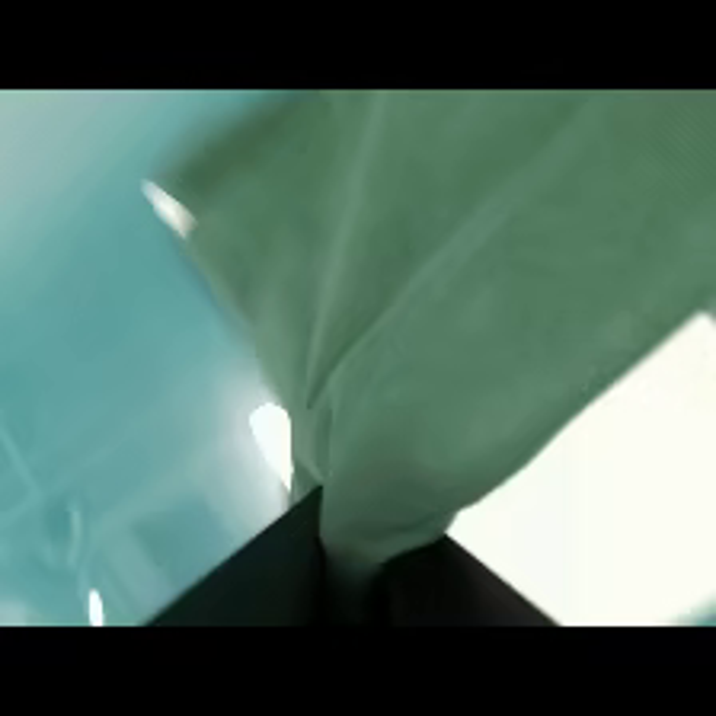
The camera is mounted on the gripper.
Q: Please report the distance between the lens and the point at (196, 385). A rough figure will do. Write numbers in words.
A: forty-seven centimetres
Q: What is the depth value of the point at (273, 557)? A rough figure will do. Write numbers in words.
A: thirteen centimetres
Q: How far do you reckon the point at (110, 218) is from the point at (193, 599)? A rough figure will do. Write numbers in words.
A: forty centimetres
Q: What's the z-distance of the point at (206, 506) from the camera? A rough figure will do. Write numbers in words.
A: forty-eight centimetres
Q: The point at (260, 410) is how far from the camera? A rough figure will do. Write numbers in words.
A: forty-six centimetres
Q: I'd like to know which is nearer the camera: the point at (193, 599) or the point at (110, 218).
A: the point at (193, 599)
Q: Work out how far the point at (196, 385) is from the point at (161, 567). A rough figure will do. Write numbers in words.
A: thirteen centimetres
Q: How much distance separates the camera from the point at (161, 567)? A rough figure will do. Write numbers in words.
A: fifty centimetres
